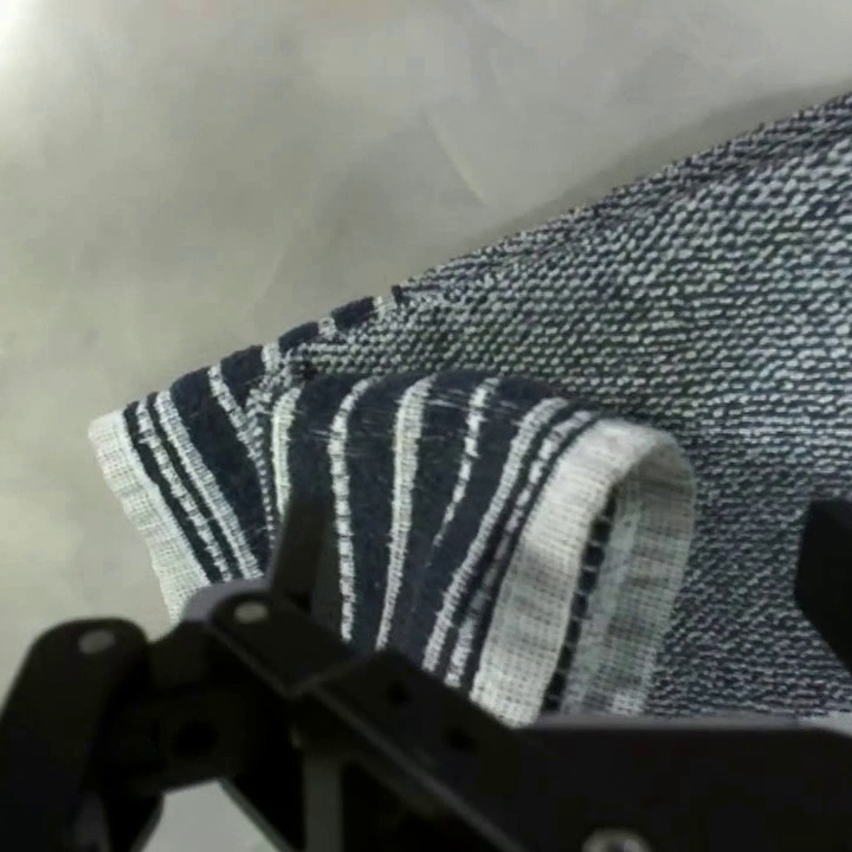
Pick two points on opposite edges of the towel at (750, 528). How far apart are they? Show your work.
Physical span ≈ 16.6 cm
Edge pixels: (614, 192), (825, 712)
Span in the image = √((825 - 614)² + (712 - 192)²) = 561 px
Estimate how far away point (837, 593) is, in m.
0.148
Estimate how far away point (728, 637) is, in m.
0.260
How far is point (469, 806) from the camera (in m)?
0.075
